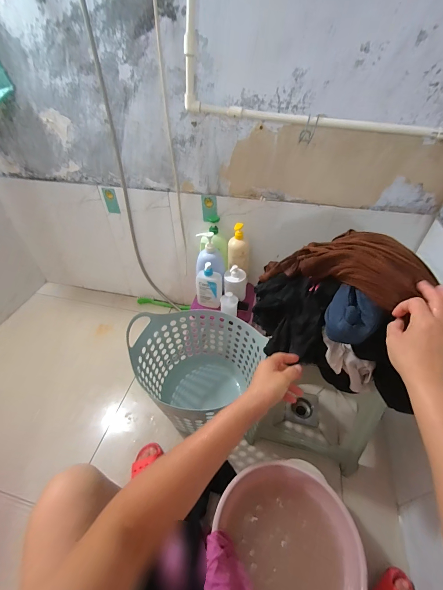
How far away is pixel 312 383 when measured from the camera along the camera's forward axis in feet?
3.877

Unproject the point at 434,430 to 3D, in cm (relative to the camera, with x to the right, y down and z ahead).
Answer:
(25.0, 15.9, 31.7)

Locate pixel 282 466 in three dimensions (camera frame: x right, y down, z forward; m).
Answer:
(0.184, 0.515, 0.814)

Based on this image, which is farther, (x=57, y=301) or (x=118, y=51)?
(x=57, y=301)

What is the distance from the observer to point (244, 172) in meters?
0.919

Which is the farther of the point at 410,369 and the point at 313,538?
the point at 313,538

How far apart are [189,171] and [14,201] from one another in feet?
2.905

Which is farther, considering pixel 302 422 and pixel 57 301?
pixel 57 301

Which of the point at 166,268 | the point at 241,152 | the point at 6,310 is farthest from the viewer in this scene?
the point at 6,310

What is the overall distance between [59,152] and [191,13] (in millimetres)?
671

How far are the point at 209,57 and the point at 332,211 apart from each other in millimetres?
579

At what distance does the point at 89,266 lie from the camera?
155.0 cm

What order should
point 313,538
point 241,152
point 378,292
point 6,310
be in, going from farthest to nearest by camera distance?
point 6,310 → point 241,152 → point 313,538 → point 378,292

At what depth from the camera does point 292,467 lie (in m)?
0.808

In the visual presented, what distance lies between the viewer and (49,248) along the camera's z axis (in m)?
1.499

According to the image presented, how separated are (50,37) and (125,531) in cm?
115.6

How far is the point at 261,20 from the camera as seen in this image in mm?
654

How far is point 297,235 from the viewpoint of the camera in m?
0.982

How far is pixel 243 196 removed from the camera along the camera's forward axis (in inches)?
38.57

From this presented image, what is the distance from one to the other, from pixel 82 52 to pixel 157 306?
1048 millimetres

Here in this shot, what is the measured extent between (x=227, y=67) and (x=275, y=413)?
1118 millimetres

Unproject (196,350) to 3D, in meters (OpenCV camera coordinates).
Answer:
(-0.107, 0.238, 1.151)

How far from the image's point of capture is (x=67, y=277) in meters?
1.589
